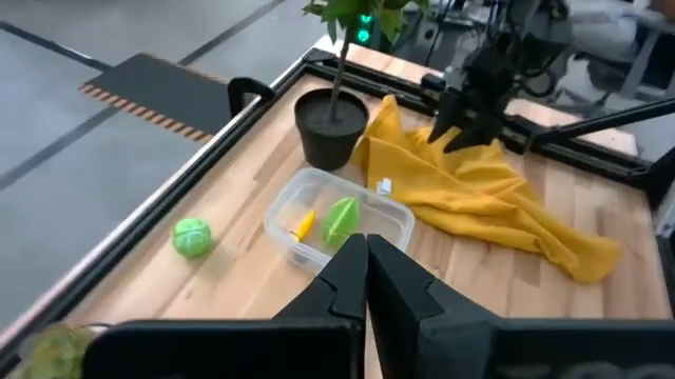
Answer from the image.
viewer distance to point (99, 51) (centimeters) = 222.3
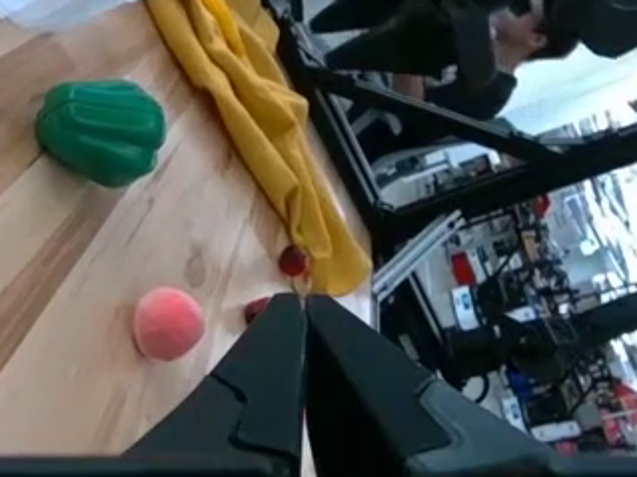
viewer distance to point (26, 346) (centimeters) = 23.4
